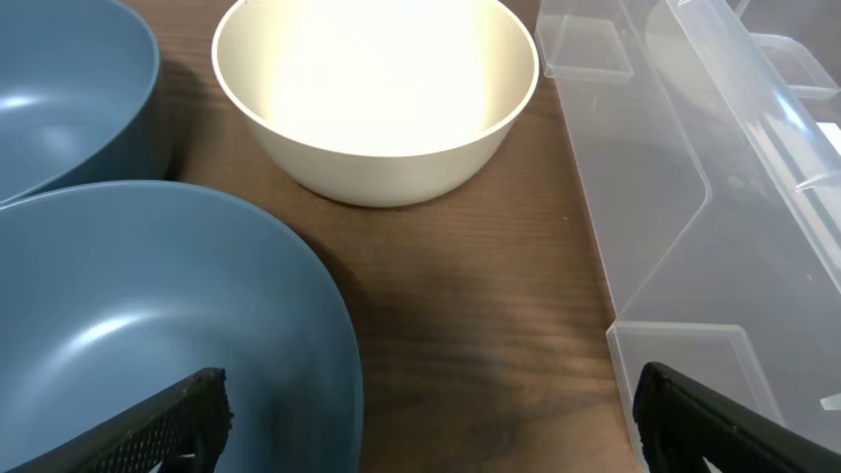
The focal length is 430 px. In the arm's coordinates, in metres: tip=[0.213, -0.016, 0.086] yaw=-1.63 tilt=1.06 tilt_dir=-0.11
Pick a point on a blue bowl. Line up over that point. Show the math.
Blue bowl: pixel (83, 103)
Spot straight below the gripper: (395, 452)
Offset right in the picture ≈ -0.204 m
Offset up in the picture ≈ 0.190 m
Picture right, in the arm's axes = (cos(yaw), sin(yaw)) = (cos(-1.63), sin(-1.63)) = (-0.059, -0.998)
Picture up, in the arm's axes = (-sin(yaw), cos(yaw)) = (0.998, -0.059)
Move = offset right * picture right + offset up * picture up = -0.204 * (-0.059, -0.998) + 0.190 * (0.998, -0.059) = (0.202, 0.192) m
Target = tip + move = (0.213, -0.016) + (0.202, 0.192) = (0.415, 0.176) m
Length of the move = sqrt(0.202^2 + 0.192^2) = 0.279 m
Lined up before the move (within 0.02 m)? 0.279 >= 0.02, so no
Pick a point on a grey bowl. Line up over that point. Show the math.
Grey bowl: pixel (162, 283)
Spot straight below the gripper: (395, 452)
Offset right in the picture ≈ -0.109 m
Offset up in the picture ≈ 0.065 m
Picture right, in the arm's axes = (cos(yaw), sin(yaw)) = (cos(-1.63), sin(-1.63)) = (-0.059, -0.998)
Picture up, in the arm's axes = (-sin(yaw), cos(yaw)) = (0.998, -0.059)
Move = offset right * picture right + offset up * picture up = -0.109 * (-0.059, -0.998) + 0.065 * (0.998, -0.059) = (0.071, 0.105) m
Target = tip + move = (0.213, -0.016) + (0.071, 0.105) = (0.284, 0.089) m
Length of the move = sqrt(0.071^2 + 0.105^2) = 0.127 m
Lined up before the move (within 0.02 m)? 0.127 >= 0.02, so no
